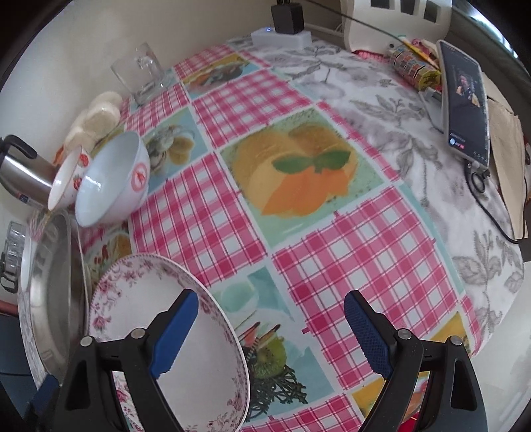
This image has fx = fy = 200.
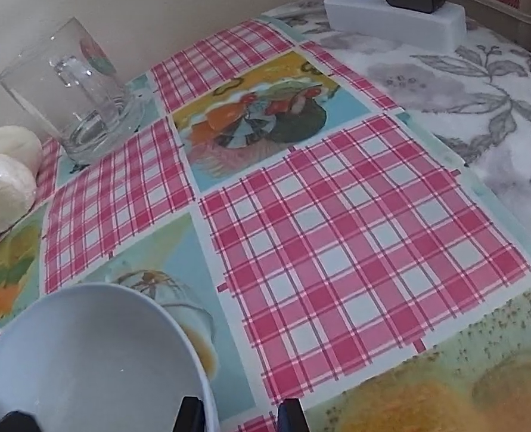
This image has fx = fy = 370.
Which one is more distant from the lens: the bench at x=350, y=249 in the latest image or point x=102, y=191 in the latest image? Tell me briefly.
It would be point x=102, y=191 in the latest image.

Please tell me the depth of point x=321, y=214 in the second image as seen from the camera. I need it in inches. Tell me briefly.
About 6.9 inches.

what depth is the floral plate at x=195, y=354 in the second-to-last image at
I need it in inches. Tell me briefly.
5.3 inches, roughly.

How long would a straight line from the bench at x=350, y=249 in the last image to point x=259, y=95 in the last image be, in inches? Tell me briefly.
Roughly 5.9 inches in a straight line.

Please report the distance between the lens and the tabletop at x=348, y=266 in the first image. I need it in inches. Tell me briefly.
Close to 5.5 inches.

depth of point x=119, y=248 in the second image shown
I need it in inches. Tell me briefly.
Estimated at 8.3 inches.

